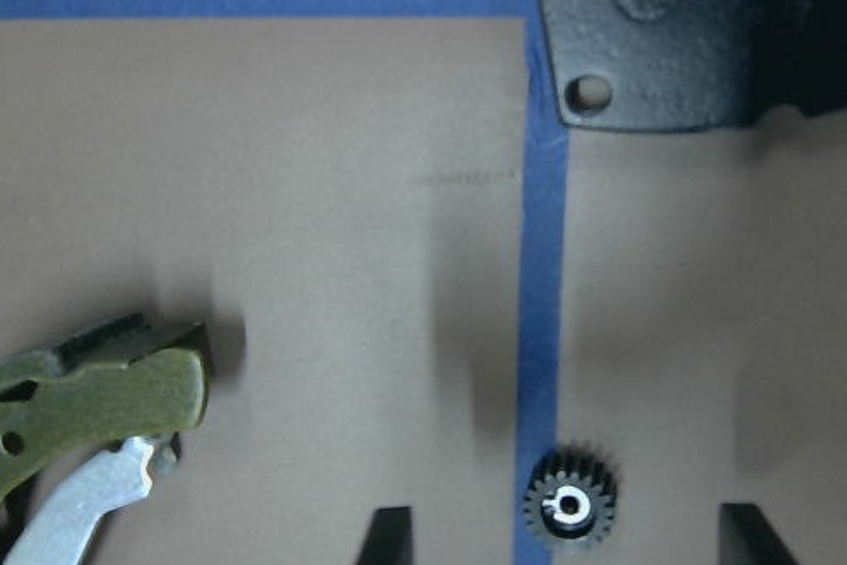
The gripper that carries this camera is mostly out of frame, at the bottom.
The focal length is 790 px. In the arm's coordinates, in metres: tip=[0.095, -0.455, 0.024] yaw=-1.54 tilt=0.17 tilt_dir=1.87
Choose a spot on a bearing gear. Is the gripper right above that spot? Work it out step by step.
Bearing gear: pixel (572, 488)
Where the gripper would land: (574, 485)
Gap right in the picture ≈ 0.000 m
Gap up in the picture ≈ -0.001 m
Picture right, in the arm's axes = (cos(yaw), sin(yaw)) = (cos(-1.54), sin(-1.54)) = (0.031, -1.000)
Picture up, in the arm's axes = (-sin(yaw), cos(yaw)) = (1.000, 0.031)
Move = gap right · picture right + gap up · picture up = 0.000 · (0.031, -1.000) + (-0.001) · (1.000, 0.031) = (-0.001, 0.000) m
New position = tip + move = (0.095, -0.455) + (-0.001, 0.000) = (0.094, -0.455) m
Length of the move = √((-0.001)² + 0.000²) = 0.001 m
Lined up (within 0.02 m)? 0.001 < 0.02, so yes
